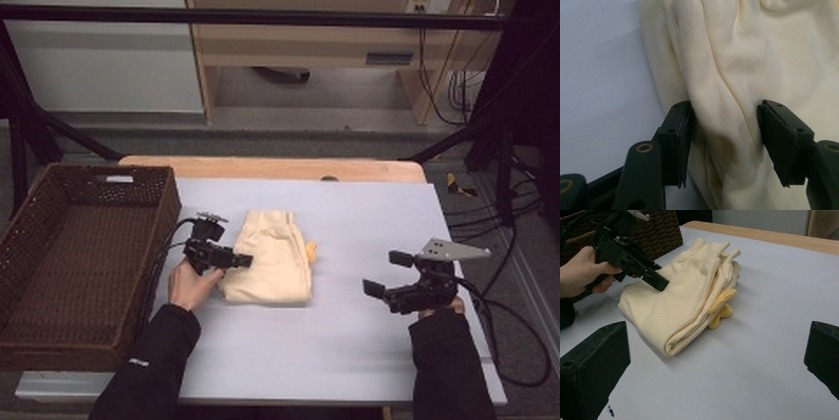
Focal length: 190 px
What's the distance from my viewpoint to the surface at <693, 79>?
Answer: 7.1 centimeters
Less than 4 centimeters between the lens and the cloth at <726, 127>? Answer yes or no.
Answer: no
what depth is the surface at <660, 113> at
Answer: 11.7 centimeters
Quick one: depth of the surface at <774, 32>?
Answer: 10.3 centimeters
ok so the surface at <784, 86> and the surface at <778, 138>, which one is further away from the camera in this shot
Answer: the surface at <784, 86>
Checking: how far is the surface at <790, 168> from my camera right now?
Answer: 6.7 centimeters
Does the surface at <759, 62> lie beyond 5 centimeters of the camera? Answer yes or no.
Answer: yes
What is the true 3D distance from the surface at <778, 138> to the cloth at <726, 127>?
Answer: 2.2 centimeters
